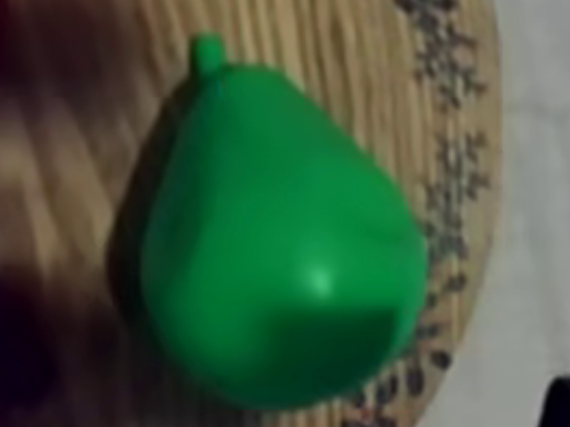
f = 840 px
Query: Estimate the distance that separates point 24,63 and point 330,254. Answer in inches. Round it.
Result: Roughly 4 in.
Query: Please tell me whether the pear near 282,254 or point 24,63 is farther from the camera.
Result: Point 24,63.
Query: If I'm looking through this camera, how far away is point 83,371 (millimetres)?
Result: Roughly 227 mm.
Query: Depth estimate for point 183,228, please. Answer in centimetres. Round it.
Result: Roughly 19 cm.
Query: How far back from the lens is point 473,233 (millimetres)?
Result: Roughly 254 mm.
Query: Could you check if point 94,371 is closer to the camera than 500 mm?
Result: Yes.
